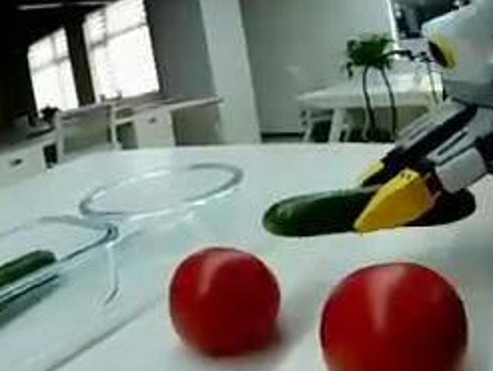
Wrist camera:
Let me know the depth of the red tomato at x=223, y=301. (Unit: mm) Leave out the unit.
235
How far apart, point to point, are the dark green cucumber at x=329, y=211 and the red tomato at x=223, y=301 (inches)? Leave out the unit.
4.3
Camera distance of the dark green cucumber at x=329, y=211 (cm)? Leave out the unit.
29.2
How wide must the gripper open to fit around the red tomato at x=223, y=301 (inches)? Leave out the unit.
2.6
